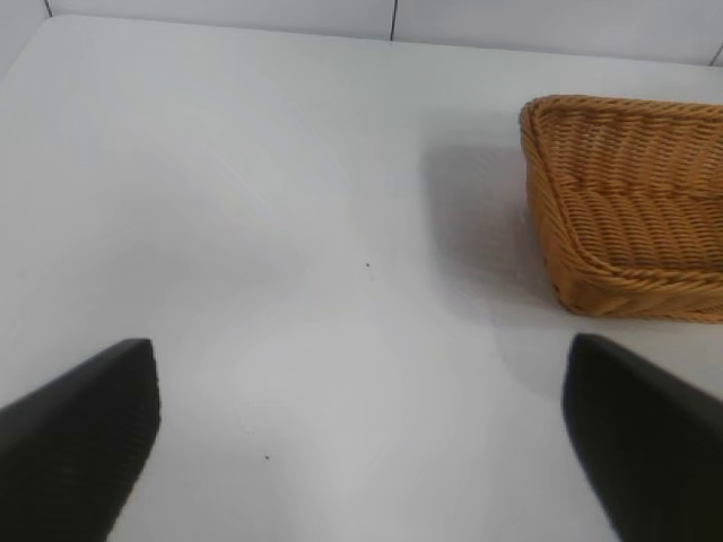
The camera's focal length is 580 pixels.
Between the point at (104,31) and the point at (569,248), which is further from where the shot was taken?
the point at (104,31)

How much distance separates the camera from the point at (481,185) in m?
0.543 meters

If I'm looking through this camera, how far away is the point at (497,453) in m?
0.379 meters

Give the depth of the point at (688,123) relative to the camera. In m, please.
0.506 meters

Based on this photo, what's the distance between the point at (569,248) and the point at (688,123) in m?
0.225 meters

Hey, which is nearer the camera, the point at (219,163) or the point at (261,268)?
the point at (261,268)

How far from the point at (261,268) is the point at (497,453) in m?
0.221 meters

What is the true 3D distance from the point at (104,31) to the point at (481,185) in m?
0.450 meters

